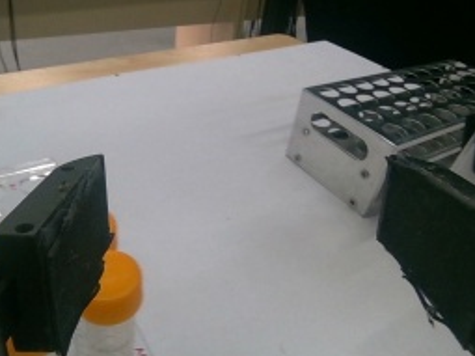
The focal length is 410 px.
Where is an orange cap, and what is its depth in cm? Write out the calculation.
Location: (114, 306)
Endpoints: (105, 325), (131, 257)
Span in the image = √((131 − 105)² + (325 − 257)²) = 73 px
Actual span ≈ 2.1 cm
Depth = focal length × actual span / span in the image = 410 × 2.1 / 73 = 11.8 cm
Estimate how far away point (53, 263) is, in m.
0.068
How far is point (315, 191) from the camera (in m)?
0.366
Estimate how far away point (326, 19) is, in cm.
147.8
